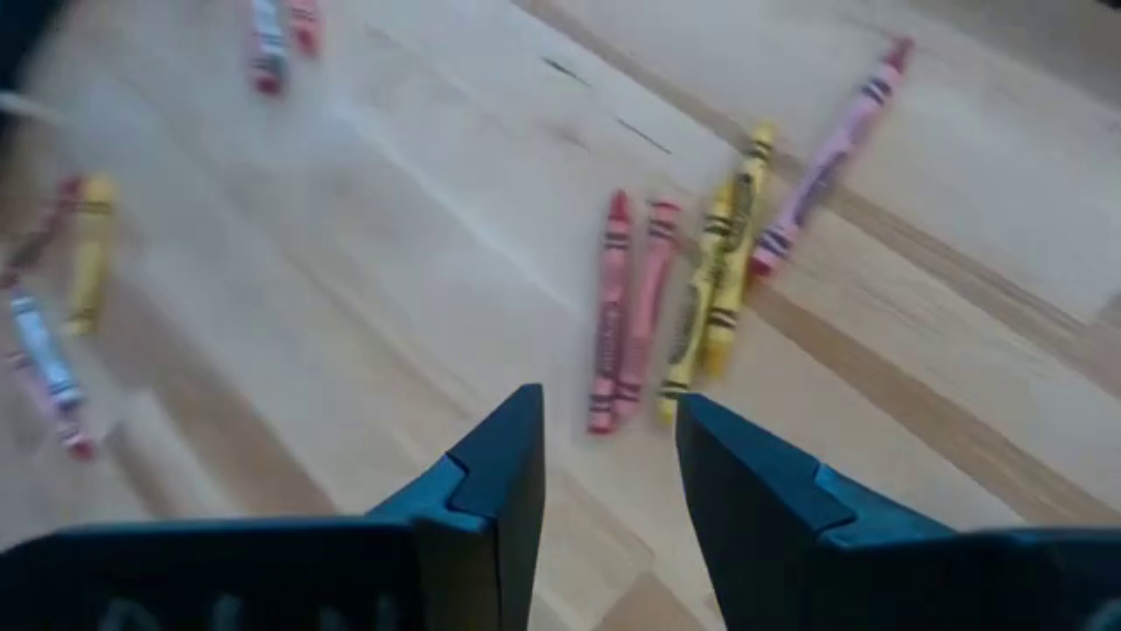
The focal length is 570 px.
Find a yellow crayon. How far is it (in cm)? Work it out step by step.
Location: (748, 183)
Edges: (711, 376), (760, 126)
Apparent span = √((760 - 711)² + (376 - 126)²) = 255 px
True span ≈ 9.2 cm
Depth = focal length · true span / apparent span = 570 · 9.2 / 255 = 20.6 cm
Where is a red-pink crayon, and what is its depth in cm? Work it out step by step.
Location: (617, 239)
Edges: (602, 432), (621, 191)
Apparent span = √((621 - 602)² + (432 - 191)²) = 242 px
True span ≈ 9.2 cm
Depth = focal length · true span / apparent span = 570 · 9.2 / 242 = 21.7 cm
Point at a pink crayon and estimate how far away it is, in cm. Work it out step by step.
Location: (776, 239)
Edges: (755, 274), (909, 39)
Apparent span = √((909 - 755)² + (274 - 39)²) = 281 px
True span ≈ 9.6 cm
Depth = focal length · true span / apparent span = 570 · 9.6 / 281 = 19.5 cm
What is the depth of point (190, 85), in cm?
31.0
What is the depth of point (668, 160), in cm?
21.9
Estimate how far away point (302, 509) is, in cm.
25.9
